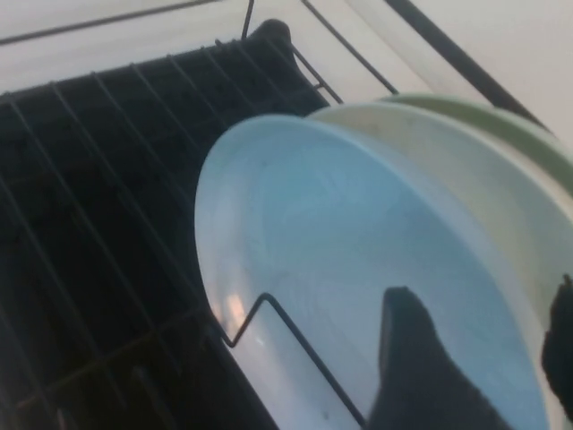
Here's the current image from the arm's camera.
Give me the depth of the spot at pixel (157, 116). Use cm. Format: JSON
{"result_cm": 38.1}
What is the depth value of the spot at pixel (448, 387)? Use cm. Format: JSON
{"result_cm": 7.5}
Which object lies further away from the lens, the spot at pixel (353, 48) or the spot at pixel (183, 69)? Format: JSON
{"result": "spot at pixel (353, 48)"}
Straight-line distance, the spot at pixel (183, 69) to the spot at pixel (238, 377)? Use cm. Format: JSON
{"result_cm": 24.1}
How far back from the lens is the spot at pixel (238, 377)? Use cm. Format: JSON
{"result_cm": 28.4}
From the camera, how far is the spot at pixel (486, 55)? Use cm. Format: JSON
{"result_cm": 41.8}
